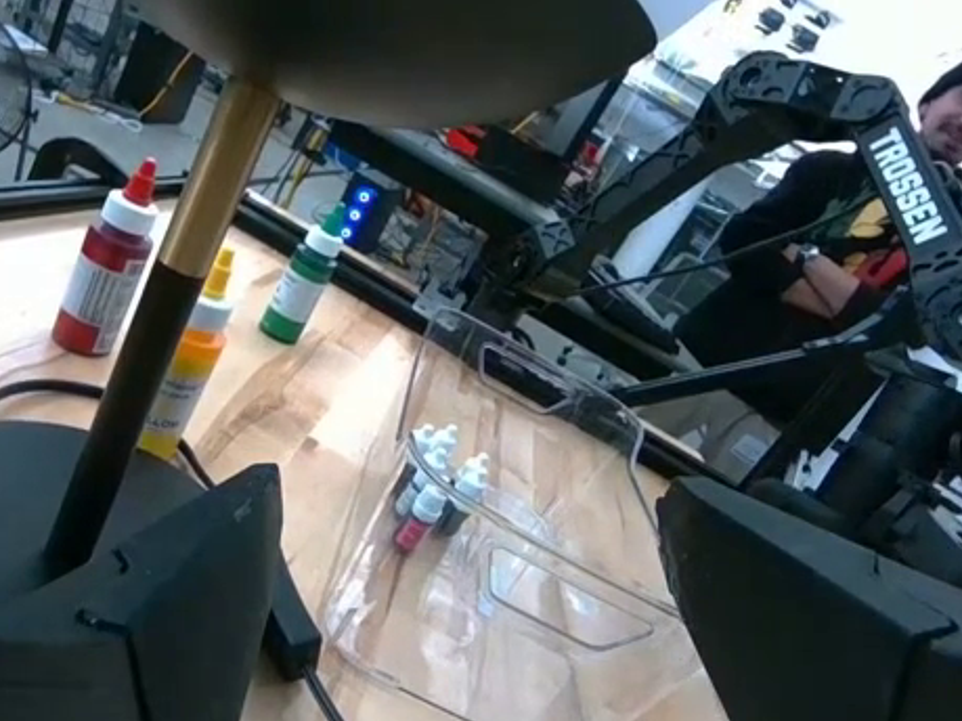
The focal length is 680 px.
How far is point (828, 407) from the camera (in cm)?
72.2
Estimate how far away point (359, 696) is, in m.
0.290
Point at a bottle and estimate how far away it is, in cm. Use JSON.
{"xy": [114, 248], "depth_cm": 39.1}
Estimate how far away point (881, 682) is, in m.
0.064
